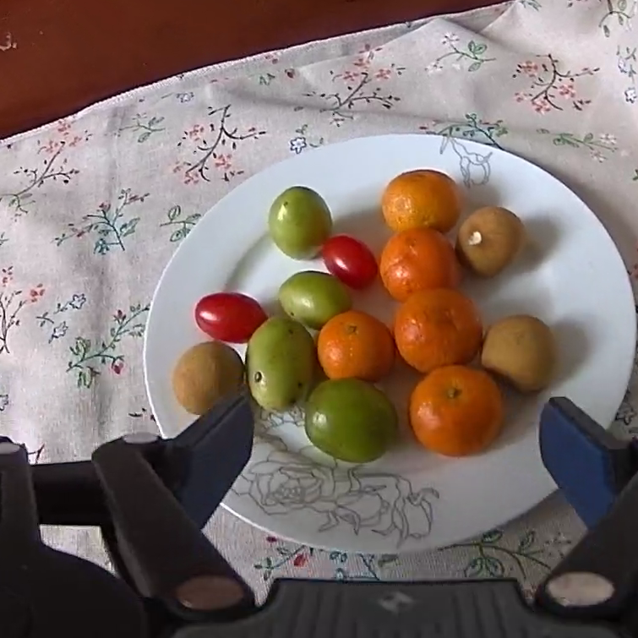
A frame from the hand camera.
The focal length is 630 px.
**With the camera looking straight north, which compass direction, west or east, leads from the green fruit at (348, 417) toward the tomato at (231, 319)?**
west

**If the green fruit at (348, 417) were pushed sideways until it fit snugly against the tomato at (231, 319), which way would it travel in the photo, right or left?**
left

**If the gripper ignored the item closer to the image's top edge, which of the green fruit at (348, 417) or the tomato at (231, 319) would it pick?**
the green fruit

